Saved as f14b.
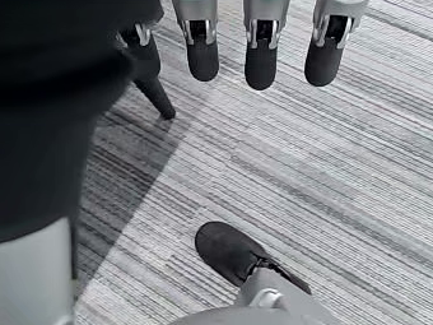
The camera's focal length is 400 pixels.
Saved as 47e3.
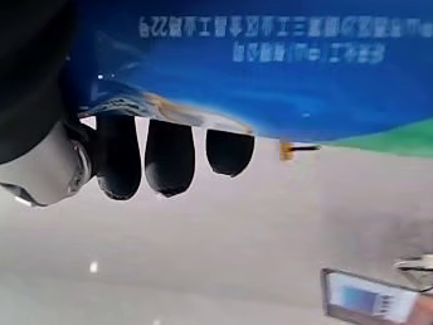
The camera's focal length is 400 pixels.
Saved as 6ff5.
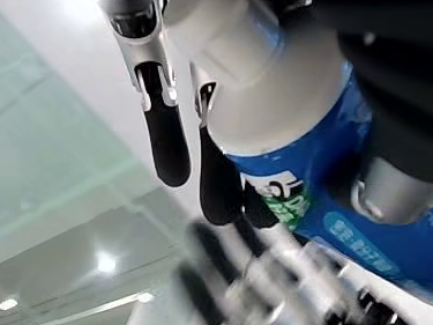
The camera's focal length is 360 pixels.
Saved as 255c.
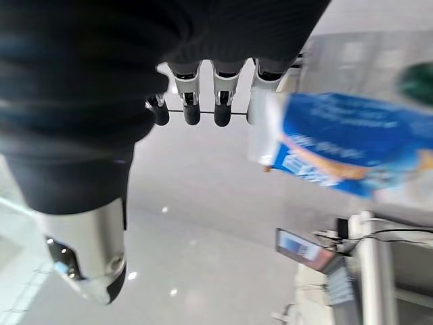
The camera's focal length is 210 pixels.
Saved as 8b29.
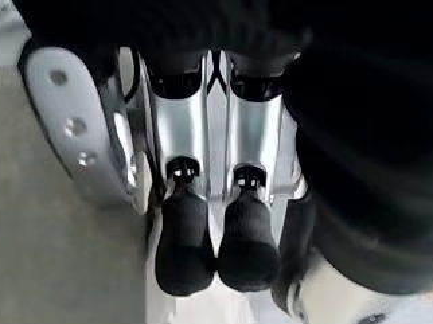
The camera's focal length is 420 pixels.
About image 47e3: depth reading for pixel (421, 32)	0.08 m
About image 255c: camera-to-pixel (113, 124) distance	0.07 m
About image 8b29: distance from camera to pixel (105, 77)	0.09 m
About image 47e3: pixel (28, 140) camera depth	0.09 m
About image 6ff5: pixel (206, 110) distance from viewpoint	0.12 m
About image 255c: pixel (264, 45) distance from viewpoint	0.07 m
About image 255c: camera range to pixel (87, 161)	0.08 m
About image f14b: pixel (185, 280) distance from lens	0.56 m
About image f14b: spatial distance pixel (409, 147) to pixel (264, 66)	0.48 m
